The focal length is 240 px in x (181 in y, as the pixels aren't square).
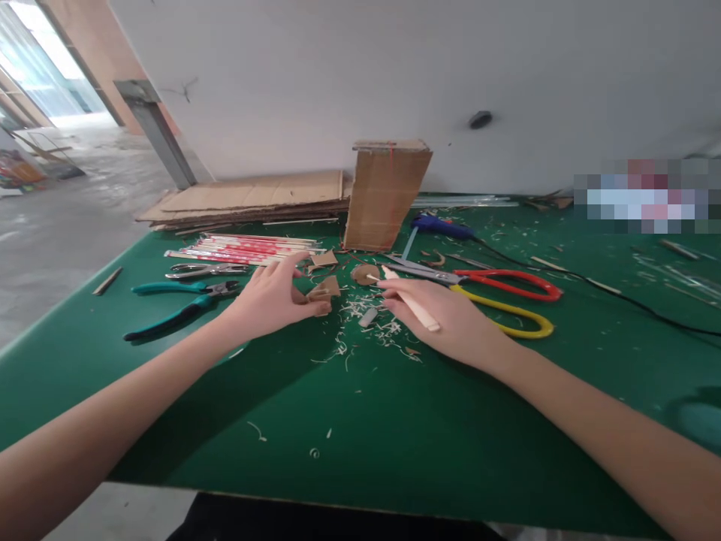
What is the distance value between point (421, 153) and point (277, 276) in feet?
0.799

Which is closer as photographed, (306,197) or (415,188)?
(415,188)

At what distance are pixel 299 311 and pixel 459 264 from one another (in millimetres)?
288

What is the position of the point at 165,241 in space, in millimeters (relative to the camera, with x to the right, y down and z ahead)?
(-377, -74, 397)

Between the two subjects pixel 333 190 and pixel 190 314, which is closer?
pixel 190 314

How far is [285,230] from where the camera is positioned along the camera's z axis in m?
0.762

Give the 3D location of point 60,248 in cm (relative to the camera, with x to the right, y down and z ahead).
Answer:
(-213.1, -21.4, 131.4)

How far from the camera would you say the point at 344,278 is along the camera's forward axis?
1.208ft

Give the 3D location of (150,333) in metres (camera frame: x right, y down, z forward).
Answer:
(-0.252, 0.101, 0.242)

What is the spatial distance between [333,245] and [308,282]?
0.119 meters

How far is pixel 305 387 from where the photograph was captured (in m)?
0.233

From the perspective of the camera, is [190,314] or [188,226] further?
[188,226]

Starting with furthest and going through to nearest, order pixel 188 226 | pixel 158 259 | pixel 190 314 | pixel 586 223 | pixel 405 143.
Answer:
pixel 586 223 → pixel 188 226 → pixel 158 259 → pixel 405 143 → pixel 190 314

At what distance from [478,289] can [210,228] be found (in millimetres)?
509

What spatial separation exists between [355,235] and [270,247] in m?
0.154

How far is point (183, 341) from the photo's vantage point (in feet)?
0.610

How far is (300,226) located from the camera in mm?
759

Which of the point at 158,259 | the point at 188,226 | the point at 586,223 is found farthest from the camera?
the point at 586,223

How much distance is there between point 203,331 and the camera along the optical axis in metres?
0.194

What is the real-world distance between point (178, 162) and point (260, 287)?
48.7 centimetres

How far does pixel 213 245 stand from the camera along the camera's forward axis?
39.2cm

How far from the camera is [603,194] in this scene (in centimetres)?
60.6

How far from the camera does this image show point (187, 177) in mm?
483
